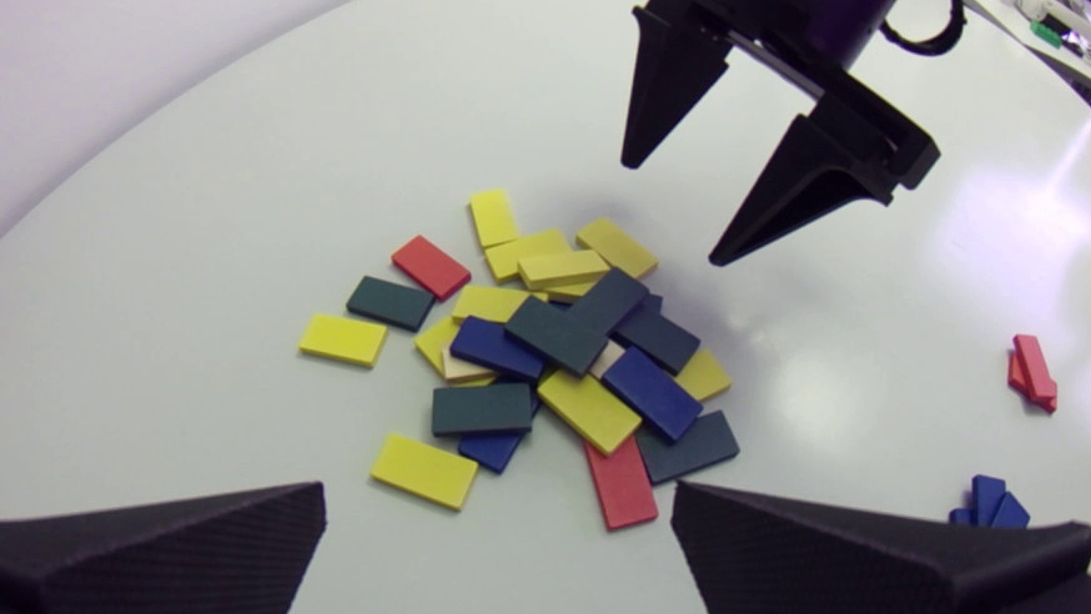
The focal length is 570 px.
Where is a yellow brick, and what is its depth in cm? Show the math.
Position in the image: (416, 467)
Endpoints: (379, 453), (469, 487)
Apparent size = √((469 − 379)² + (487 − 453)²) = 96 px
Actual size ≈ 4.2 cm
Depth = focal length × actual size / apparent size = 570 × 4.2 / 96 = 24.9 cm
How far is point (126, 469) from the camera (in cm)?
24.7
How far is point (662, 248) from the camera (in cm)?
29.1
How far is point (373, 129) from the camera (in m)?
0.372
